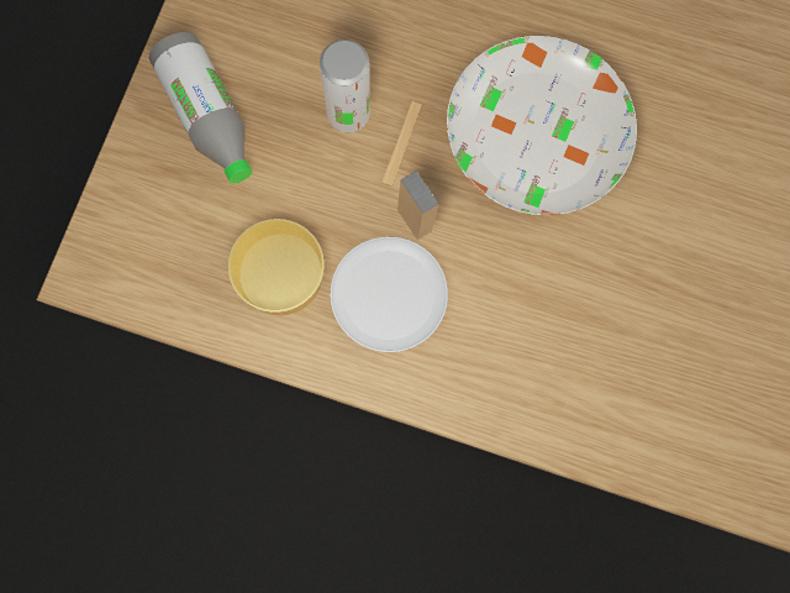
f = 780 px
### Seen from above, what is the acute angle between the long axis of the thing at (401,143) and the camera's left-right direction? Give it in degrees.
71

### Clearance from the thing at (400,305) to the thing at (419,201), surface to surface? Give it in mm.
7

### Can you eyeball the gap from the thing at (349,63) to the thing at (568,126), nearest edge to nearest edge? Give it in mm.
93

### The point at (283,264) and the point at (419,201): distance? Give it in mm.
191

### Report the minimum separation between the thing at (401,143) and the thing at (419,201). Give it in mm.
28

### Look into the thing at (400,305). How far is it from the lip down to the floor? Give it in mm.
8

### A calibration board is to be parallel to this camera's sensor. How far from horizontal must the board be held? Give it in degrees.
11

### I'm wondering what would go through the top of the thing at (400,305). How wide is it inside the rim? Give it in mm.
133

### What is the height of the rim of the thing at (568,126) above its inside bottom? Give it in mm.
27

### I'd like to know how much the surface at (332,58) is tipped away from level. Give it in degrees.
0

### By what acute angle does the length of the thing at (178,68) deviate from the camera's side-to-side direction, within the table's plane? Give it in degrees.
62

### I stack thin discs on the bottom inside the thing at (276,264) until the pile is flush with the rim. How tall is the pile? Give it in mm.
43

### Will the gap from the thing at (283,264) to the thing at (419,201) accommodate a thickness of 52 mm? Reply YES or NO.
YES

